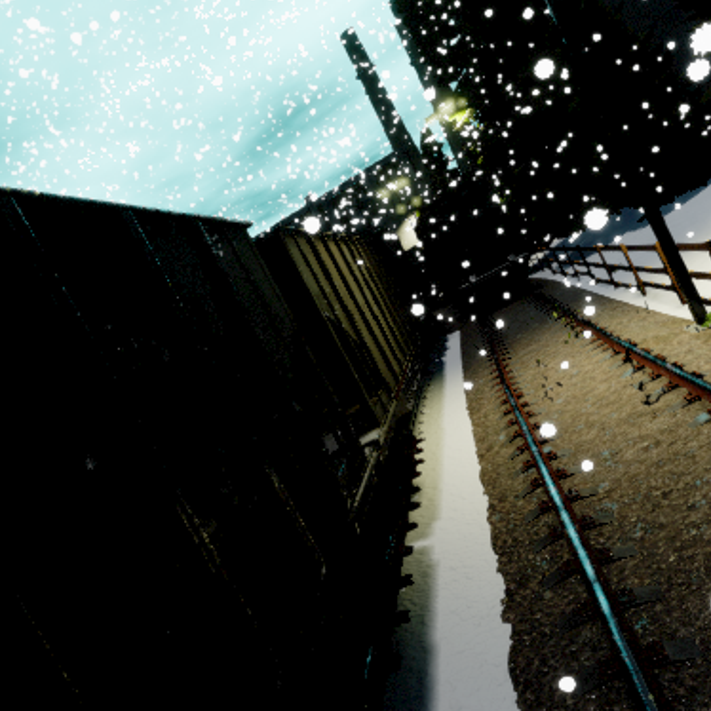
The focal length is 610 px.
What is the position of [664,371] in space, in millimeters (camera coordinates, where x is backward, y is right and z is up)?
(-9046, 4391, -277)

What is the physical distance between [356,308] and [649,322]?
614 cm

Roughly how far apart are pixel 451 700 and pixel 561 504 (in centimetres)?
247

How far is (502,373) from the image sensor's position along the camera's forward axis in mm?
13182

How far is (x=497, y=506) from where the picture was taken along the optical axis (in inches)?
305

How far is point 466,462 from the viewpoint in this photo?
9802 mm

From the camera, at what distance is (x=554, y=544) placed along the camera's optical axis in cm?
610

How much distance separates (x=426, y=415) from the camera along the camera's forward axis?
13.9 meters

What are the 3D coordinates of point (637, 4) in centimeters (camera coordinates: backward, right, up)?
(-2616, 1120, 1383)

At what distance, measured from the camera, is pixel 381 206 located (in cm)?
7251

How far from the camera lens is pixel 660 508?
587cm

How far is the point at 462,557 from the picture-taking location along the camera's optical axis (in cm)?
678

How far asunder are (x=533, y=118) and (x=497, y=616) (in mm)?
25065

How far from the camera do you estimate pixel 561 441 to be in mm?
8570

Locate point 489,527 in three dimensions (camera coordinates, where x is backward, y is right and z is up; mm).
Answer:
(-7332, 1612, -2094)

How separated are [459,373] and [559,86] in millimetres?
15858

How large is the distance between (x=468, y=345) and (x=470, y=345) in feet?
0.87
